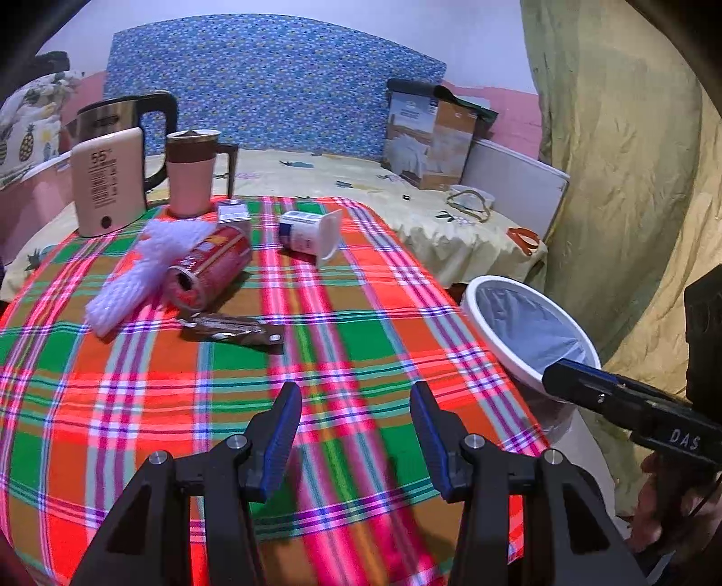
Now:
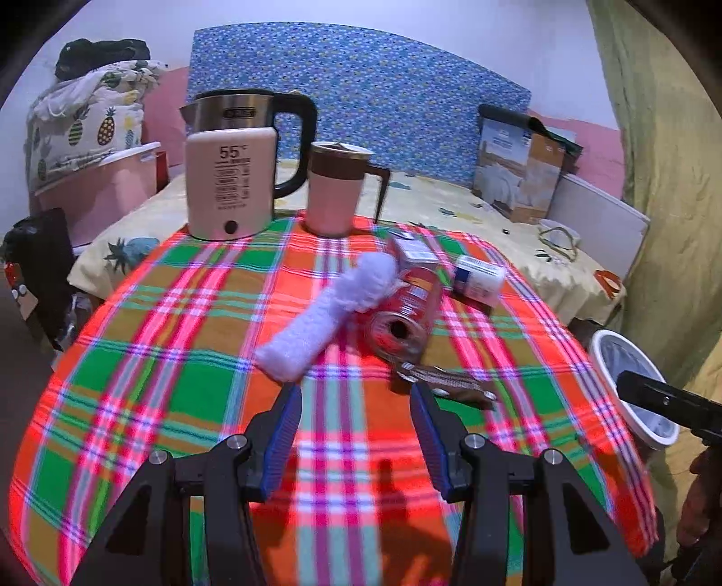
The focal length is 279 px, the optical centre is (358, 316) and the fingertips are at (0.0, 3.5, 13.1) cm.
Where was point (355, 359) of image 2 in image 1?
[160, 314]
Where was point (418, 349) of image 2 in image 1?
[202, 298]
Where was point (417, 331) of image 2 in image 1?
[194, 281]
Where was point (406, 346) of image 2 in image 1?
[194, 297]
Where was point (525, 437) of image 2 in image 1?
[319, 382]
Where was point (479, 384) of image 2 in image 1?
[263, 327]
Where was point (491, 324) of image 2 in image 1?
[316, 274]
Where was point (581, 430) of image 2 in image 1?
[420, 379]
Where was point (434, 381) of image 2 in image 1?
[213, 326]
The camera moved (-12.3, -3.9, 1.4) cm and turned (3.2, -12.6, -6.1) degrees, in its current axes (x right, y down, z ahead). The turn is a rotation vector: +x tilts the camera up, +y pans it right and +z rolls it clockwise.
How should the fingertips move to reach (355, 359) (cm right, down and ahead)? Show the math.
Match in image 1: (160, 314)
Lens distortion: too large to triangulate
Depth by eye ≈ 21.9 cm
Right of the camera = (x - centre x) · depth / focal length = (355 - 358) · 21.9 / 279 = -0.2 cm
Down from the camera = (y - centre y) · depth / focal length = (359 - 316) · 21.9 / 279 = 3.4 cm
Offset = (right, down, depth) - fingertips = (-0.2, 3.4, 21.9) - (0.0, 3.5, 13.1) = (-0.2, -0.1, 8.8) cm
If I closed now, would that point be between the fingertips? no
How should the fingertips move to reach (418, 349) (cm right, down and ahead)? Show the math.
Match in image 1: (202, 298)
Lens distortion: too large to triangulate
Depth by eye ≈ 20.7 cm
Right of the camera ≈ 4.6 cm
Down from the camera ≈ 2.5 cm
Offset = (right, down, depth) - fingertips = (4.6, 2.5, 20.7) - (0.0, 3.5, 13.1) = (4.6, -1.0, 7.6) cm
If I closed now, would that point be between the fingertips? no
